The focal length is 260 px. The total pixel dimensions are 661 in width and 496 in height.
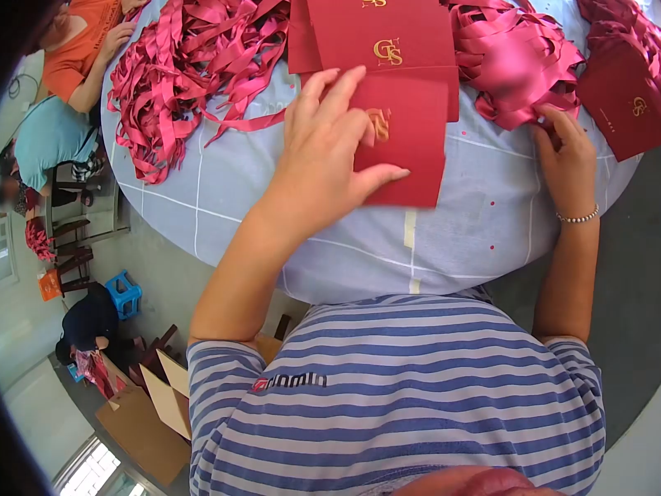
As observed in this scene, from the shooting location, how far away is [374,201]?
0.243m

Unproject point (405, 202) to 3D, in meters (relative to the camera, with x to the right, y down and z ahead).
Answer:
(0.076, -0.047, 0.250)

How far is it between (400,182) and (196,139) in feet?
0.961

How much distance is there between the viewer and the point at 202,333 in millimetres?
252

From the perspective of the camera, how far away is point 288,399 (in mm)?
173

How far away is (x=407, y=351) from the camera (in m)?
0.196

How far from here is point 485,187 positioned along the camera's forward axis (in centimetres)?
24.5

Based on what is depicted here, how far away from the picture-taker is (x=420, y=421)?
133 millimetres

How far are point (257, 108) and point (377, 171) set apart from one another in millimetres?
188

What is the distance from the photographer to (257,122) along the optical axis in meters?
0.281

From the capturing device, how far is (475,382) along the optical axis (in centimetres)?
15.2

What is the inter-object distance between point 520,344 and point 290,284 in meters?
0.272

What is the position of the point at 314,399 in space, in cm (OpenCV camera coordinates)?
(-1.5, 11.5, 16.9)

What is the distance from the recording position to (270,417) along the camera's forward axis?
0.522 feet

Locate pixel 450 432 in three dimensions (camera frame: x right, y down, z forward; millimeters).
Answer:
(73, 121, 119)

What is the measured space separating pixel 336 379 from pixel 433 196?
201 mm

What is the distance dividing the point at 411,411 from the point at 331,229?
0.689 ft
